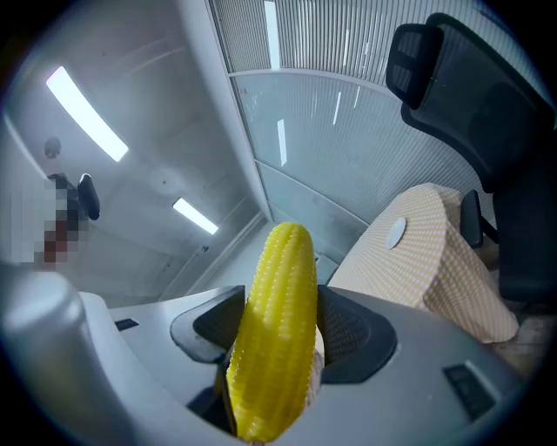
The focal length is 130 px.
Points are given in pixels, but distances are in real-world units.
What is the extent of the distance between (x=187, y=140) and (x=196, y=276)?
355.3 cm

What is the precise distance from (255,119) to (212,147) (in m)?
1.590

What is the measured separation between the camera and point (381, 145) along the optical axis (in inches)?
24.54

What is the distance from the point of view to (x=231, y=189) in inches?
129.03

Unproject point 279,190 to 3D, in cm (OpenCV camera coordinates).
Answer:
(1.4, -53.7, 204.7)

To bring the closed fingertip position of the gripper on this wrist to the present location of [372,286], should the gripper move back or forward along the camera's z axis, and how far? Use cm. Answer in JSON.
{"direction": "forward", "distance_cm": 34.1}

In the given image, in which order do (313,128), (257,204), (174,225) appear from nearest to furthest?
(313,128) < (174,225) < (257,204)

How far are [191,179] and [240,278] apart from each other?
2.755 metres

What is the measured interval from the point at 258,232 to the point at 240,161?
7.251 feet

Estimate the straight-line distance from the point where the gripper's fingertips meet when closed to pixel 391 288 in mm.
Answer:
462

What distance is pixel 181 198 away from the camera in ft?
5.437

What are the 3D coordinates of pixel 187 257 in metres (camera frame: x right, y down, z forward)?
(-2.671, 0.973, 3.338)

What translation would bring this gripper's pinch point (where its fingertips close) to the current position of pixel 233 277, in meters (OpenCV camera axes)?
(-1.274, 1.456, 3.362)

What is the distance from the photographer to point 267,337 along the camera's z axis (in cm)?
6.3

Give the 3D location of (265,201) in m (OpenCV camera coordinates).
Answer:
(-0.308, -0.497, 2.868)

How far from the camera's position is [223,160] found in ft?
8.555

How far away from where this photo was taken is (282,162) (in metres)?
1.457

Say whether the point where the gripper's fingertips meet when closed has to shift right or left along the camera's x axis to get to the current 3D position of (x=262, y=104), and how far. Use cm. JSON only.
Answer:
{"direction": "left", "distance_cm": 14.1}

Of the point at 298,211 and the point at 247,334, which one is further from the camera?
the point at 298,211

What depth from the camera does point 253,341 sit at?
6.3 centimetres

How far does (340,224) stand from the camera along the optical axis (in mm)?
1617

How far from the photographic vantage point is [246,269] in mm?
3516

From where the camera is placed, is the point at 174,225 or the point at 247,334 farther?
the point at 174,225

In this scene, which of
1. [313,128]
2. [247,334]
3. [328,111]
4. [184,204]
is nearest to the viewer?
[247,334]

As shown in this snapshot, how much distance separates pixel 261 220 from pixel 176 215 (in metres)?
2.269

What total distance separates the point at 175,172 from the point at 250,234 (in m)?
2.522

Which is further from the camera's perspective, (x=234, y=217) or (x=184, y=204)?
(x=234, y=217)
